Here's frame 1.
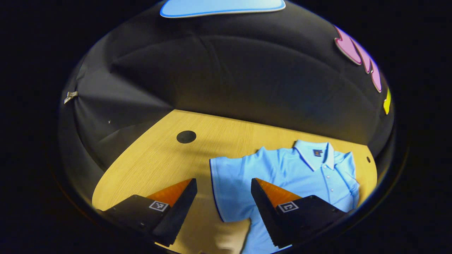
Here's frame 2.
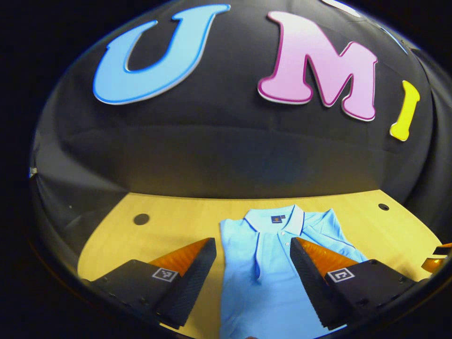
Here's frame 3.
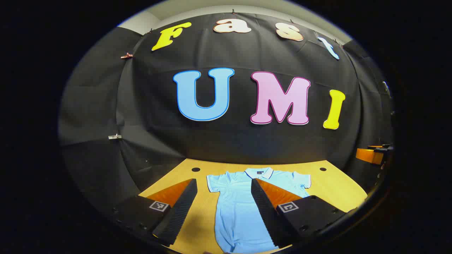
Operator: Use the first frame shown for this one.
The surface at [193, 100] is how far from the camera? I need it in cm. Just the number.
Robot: 30.1
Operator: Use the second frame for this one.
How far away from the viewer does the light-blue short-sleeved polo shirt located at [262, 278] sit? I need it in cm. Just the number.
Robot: 19.4
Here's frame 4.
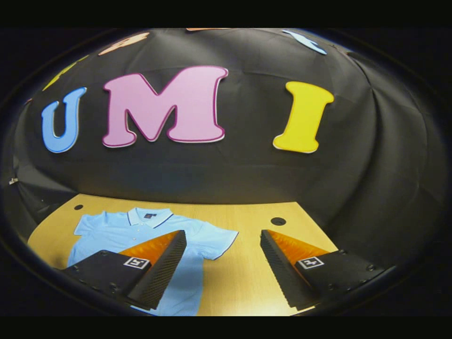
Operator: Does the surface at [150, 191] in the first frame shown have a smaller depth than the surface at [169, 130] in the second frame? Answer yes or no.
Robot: Yes
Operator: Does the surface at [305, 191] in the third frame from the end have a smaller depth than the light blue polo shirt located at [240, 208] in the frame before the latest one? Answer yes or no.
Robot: No
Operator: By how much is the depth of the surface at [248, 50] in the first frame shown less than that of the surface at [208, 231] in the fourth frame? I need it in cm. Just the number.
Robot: 24.4
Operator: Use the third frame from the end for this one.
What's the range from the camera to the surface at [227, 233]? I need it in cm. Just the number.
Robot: 30.5
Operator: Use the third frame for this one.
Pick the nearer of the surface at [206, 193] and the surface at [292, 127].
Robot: surface at [206, 193]
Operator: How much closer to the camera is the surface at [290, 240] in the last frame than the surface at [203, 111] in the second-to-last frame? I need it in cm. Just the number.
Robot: 46.4
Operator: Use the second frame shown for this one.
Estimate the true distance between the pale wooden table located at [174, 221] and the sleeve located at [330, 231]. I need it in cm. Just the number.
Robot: 38.6
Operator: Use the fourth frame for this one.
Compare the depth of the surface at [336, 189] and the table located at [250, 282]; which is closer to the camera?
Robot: table located at [250, 282]
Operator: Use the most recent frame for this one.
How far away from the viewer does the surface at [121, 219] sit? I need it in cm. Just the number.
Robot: 38.8
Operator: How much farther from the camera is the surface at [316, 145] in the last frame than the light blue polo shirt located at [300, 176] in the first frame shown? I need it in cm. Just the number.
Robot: 20.2
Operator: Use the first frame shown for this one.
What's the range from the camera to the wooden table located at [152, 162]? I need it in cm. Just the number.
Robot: 19.0
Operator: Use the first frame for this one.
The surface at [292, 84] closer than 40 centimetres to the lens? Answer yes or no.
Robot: Yes
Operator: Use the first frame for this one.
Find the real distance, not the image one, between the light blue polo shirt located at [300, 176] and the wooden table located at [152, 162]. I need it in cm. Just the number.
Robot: 32.5
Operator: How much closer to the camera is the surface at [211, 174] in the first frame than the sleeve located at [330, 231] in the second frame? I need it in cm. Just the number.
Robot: 7.9
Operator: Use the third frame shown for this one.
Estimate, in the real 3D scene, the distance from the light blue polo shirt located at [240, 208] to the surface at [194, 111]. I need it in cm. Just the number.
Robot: 55.2
